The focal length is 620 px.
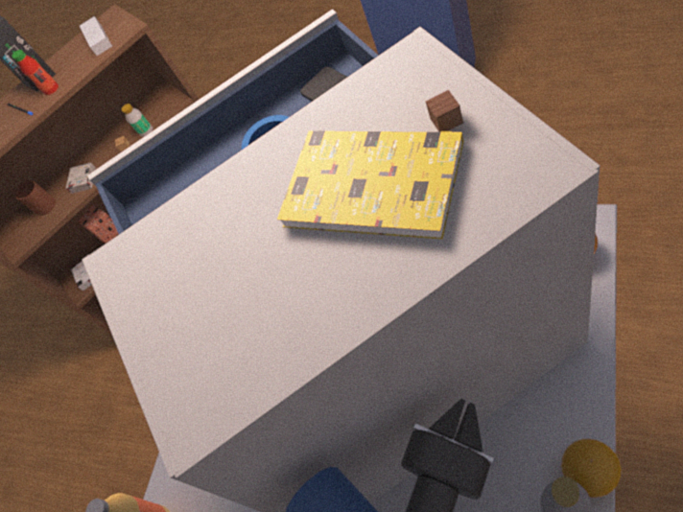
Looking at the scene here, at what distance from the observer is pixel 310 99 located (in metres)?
1.05

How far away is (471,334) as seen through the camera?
2.406 feet

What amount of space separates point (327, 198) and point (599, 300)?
1.882 ft

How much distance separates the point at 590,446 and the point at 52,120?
1.75 metres

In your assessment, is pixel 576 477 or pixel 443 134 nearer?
pixel 443 134

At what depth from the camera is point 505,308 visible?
28.88 inches

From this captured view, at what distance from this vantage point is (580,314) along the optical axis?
0.89 m

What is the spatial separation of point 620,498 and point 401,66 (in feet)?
4.49

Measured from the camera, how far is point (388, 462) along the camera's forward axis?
0.89 m

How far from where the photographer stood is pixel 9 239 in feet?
6.31

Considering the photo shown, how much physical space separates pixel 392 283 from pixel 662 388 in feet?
4.62

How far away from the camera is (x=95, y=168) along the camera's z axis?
6.442 feet

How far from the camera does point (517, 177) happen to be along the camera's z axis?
0.65 meters

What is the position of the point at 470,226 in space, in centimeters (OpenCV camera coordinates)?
(13.3, -3.0, 63.6)

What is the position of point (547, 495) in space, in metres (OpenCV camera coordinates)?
(0.253, 0.294, 0.762)

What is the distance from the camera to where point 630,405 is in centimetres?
171.6

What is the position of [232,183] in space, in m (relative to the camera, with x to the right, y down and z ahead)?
(-0.134, -0.089, 0.769)

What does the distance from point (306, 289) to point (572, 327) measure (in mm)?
458

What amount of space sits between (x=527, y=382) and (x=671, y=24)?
1.98m
